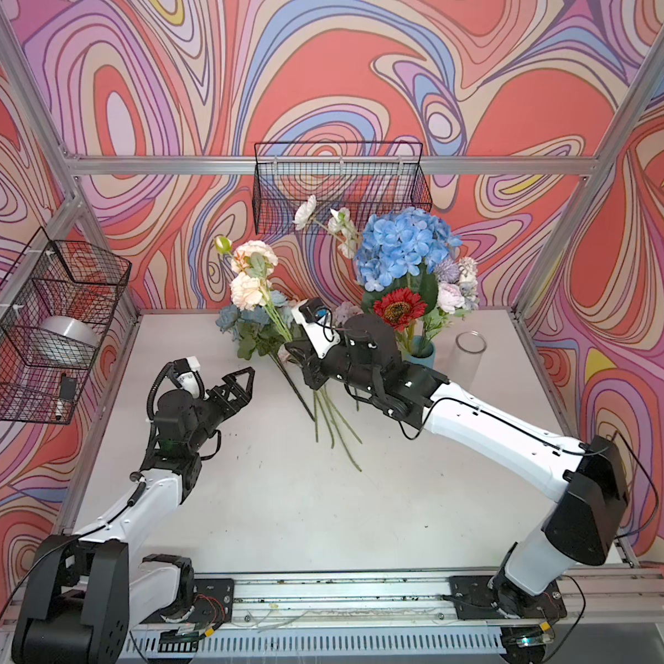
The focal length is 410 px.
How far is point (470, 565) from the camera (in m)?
0.791
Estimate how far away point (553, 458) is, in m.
0.459
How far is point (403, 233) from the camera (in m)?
0.670
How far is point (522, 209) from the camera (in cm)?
104.6
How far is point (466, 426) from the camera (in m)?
0.515
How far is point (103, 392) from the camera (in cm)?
109.7
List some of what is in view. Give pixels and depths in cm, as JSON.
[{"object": "white poppy flower stem", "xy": [338, 225], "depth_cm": 80.7}, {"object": "bright blue hydrangea stem", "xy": [398, 242], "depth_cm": 67.3}]
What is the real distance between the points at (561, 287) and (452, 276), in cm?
47.3
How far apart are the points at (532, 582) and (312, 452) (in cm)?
48.0
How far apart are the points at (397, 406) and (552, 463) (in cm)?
19.0
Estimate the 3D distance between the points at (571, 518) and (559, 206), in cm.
88.7
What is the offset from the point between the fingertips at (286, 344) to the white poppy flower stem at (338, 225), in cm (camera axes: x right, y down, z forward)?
10.0, -23.8, 6.4
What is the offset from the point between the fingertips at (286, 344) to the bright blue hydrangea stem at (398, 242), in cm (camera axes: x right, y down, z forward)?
18.9, -16.9, -7.0
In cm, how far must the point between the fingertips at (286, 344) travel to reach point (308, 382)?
10.1
